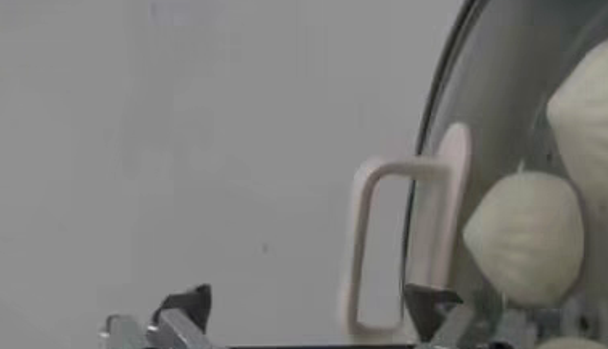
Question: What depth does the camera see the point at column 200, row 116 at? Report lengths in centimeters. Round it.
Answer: Around 52 cm

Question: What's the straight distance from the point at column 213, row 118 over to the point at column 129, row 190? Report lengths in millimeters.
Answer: Around 111 mm

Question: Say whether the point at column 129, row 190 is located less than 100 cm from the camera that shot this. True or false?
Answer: True

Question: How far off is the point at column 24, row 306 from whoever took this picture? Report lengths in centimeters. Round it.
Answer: Around 53 cm

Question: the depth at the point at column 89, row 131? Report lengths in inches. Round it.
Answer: Around 20 in

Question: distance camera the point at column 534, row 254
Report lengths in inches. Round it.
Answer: Around 12 in

